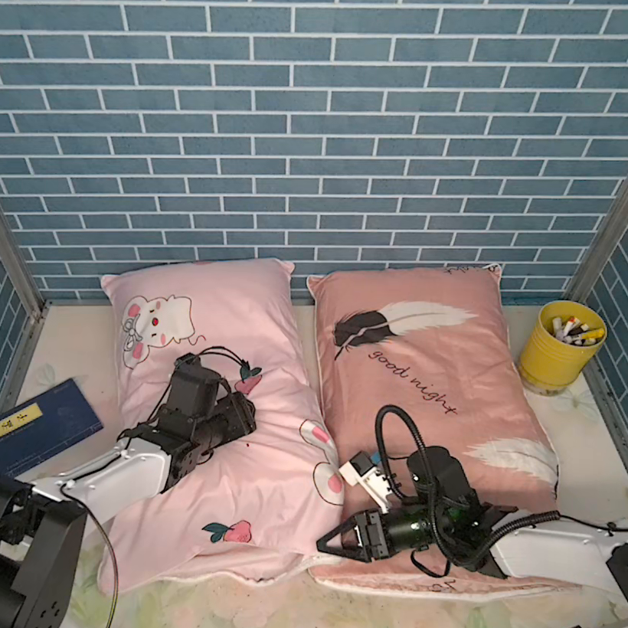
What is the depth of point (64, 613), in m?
0.495
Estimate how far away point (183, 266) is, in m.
1.128
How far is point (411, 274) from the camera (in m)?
1.177
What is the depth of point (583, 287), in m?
1.213
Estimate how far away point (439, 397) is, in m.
0.967
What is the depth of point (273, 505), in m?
0.830
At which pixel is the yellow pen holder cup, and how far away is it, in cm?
(562, 340), 99.4 cm
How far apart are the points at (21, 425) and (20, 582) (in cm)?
62.9
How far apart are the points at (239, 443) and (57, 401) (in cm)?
40.7
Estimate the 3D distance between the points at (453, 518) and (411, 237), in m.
0.625
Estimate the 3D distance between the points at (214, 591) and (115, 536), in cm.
17.1
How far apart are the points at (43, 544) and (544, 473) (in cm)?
75.7
